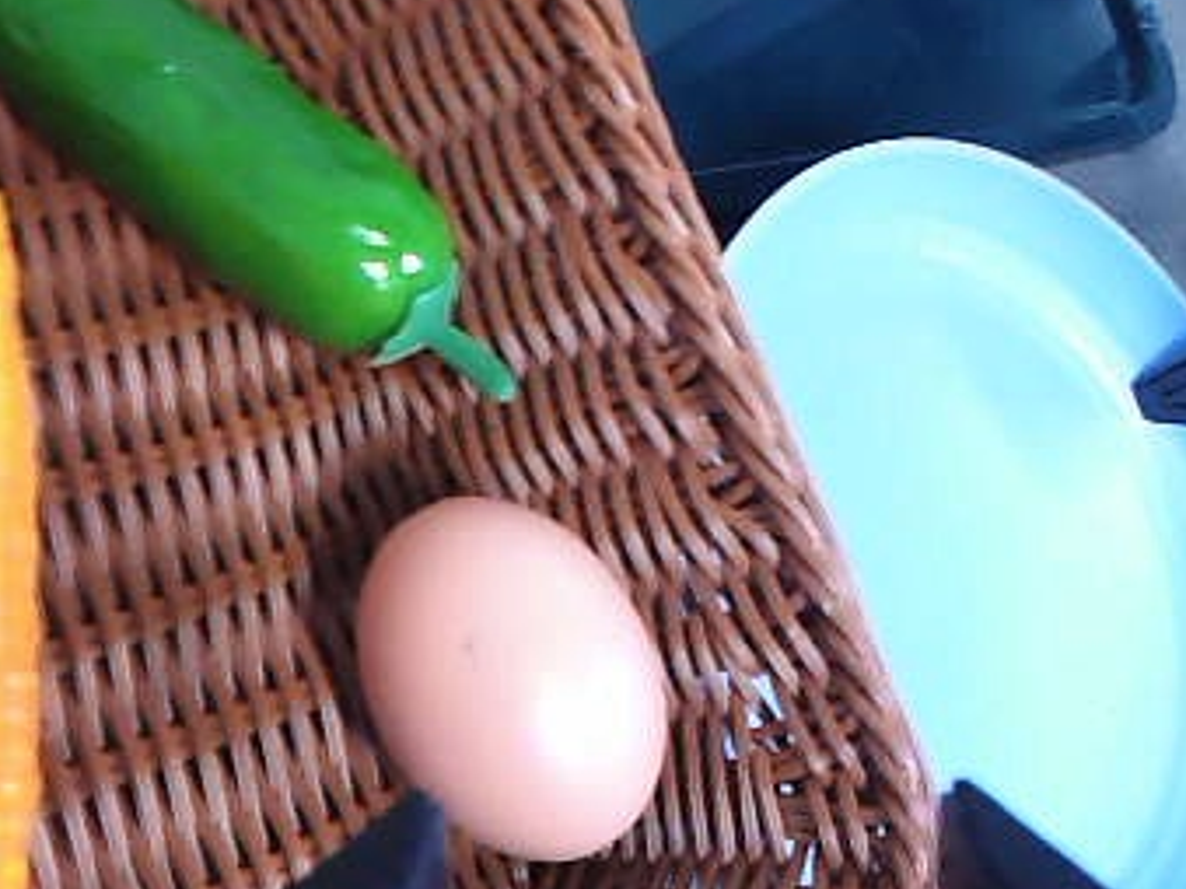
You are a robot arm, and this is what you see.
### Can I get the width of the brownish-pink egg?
Edge to edge, the brownish-pink egg spans 6 cm.

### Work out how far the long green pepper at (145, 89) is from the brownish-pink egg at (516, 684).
The direct distance between the long green pepper at (145, 89) and the brownish-pink egg at (516, 684) works out to 10 cm.

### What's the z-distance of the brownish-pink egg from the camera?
The distance between the lens and the brownish-pink egg is 23 cm.

